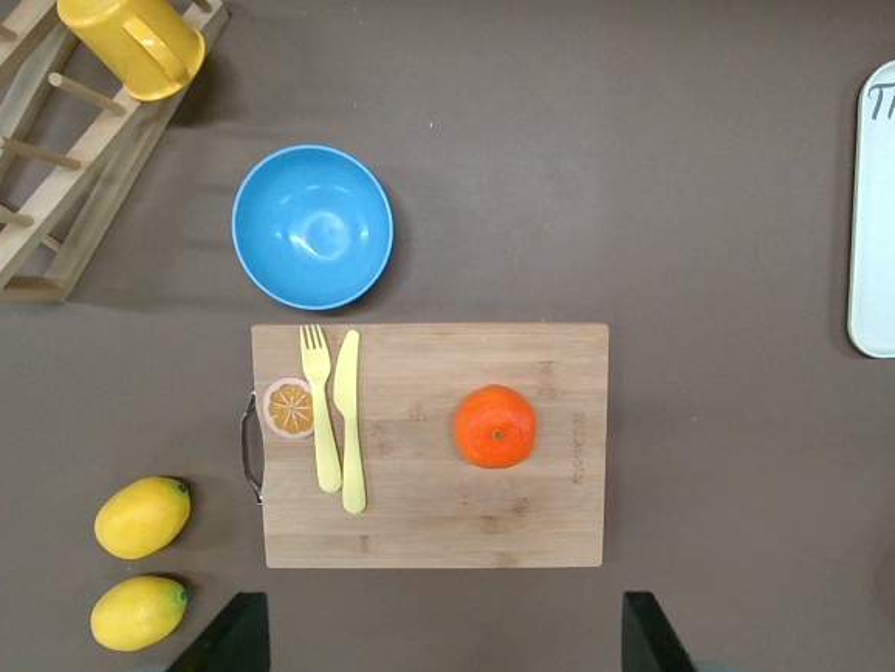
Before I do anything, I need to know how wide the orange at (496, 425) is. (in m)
around 0.070m
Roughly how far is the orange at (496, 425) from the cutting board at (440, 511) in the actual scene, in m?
around 0.126m
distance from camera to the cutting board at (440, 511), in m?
around 0.575m
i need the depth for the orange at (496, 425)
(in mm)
around 502mm
